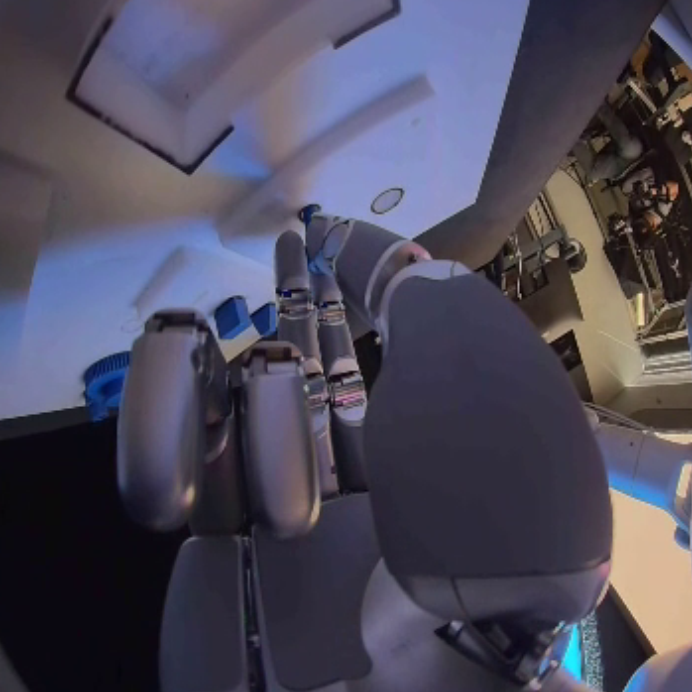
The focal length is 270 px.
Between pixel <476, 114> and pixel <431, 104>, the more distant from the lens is pixel <476, 114>.
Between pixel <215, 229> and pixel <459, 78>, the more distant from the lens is pixel <215, 229>.
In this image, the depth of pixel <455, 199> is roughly 20.5 cm.
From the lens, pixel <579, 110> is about 12.9 cm away.
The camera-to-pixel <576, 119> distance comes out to 14.1 cm.
